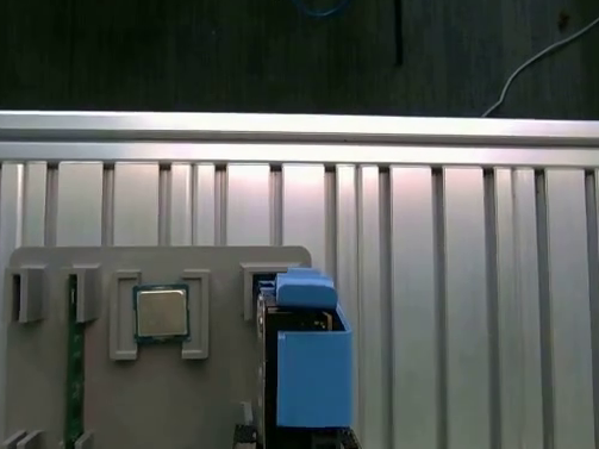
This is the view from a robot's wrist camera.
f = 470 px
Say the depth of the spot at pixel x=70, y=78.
Roughly 43.6 inches from the viewpoint.
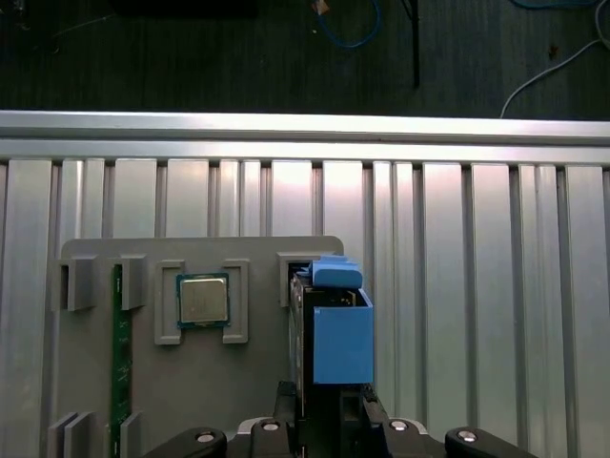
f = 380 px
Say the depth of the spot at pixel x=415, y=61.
Roughly 44.1 inches from the viewpoint.
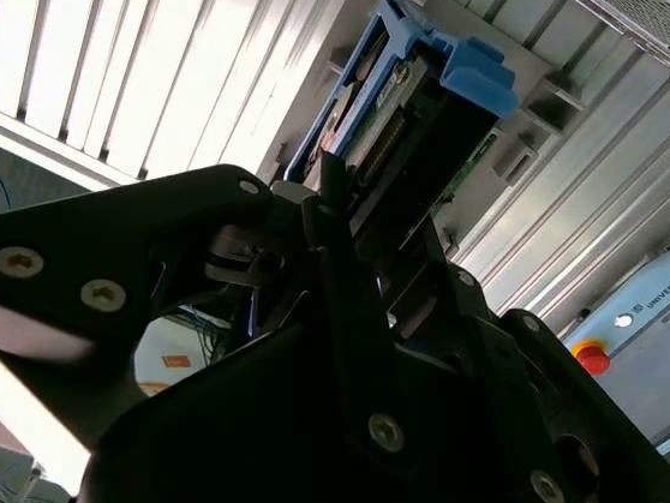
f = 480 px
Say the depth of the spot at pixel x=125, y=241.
Roughly 3.2 inches from the viewpoint.
